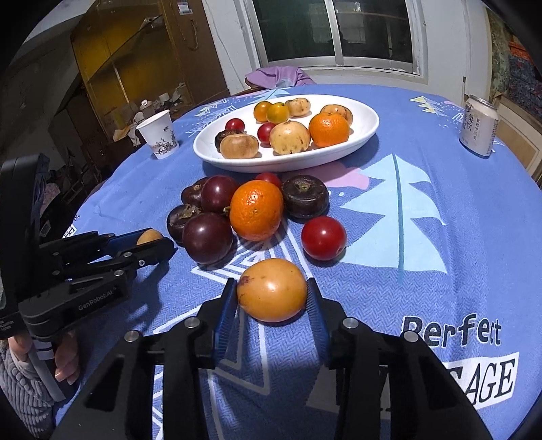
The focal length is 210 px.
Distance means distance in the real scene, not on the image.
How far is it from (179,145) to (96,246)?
309 millimetres

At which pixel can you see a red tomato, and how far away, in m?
(324, 238), 0.127 m

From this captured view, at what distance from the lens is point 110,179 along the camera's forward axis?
348mm

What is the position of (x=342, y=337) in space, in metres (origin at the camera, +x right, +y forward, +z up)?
(0.027, 0.070, -0.041)

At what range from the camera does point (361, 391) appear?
0.042 m

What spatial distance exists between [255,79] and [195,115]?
0.679 meters

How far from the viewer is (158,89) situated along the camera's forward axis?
125.1cm

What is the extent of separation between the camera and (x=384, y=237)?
14.3cm

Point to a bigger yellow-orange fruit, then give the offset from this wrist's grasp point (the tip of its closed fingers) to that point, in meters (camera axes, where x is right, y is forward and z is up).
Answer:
(272,290), offset (-0.001, -0.025, 0.006)

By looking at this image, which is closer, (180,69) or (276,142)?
(276,142)

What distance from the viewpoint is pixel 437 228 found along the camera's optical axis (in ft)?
0.438

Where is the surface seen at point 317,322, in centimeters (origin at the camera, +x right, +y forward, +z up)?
(2.0, 8.6, -4.1)

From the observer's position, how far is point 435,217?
0.462 feet

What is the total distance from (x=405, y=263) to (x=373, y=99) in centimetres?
42.7

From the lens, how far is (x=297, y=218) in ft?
0.575

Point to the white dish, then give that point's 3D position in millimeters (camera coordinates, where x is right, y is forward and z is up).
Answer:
[339, 154], at (65, 187, 74)

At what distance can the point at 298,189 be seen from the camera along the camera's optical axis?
0.165 metres

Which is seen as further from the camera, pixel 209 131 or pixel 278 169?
pixel 209 131

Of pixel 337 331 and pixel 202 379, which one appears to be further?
pixel 202 379

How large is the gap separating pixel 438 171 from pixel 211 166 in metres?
0.293
